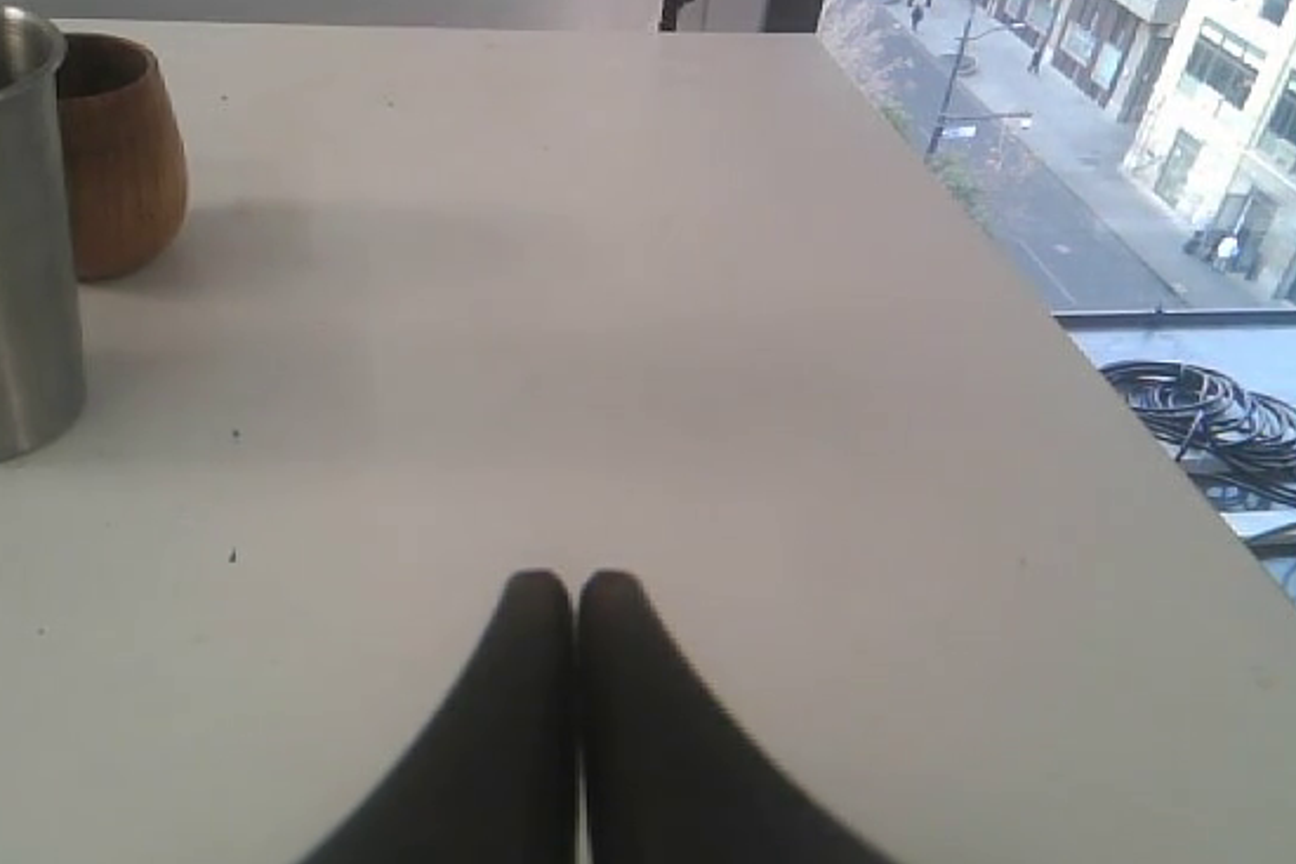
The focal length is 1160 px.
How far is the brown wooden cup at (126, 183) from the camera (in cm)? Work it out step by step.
Physical size ~ 9.3 cm
Edges: (110, 37), (136, 266)
Apparent size = sqrt((136 - 110)**2 + (266 - 37)**2) = 230 px
Distance = focal length * physical size / apparent size = 1160 * 9.3 / 230 = 46.9 cm
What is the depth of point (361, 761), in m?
0.31
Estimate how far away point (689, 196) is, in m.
0.61
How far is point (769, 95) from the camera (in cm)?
73.5
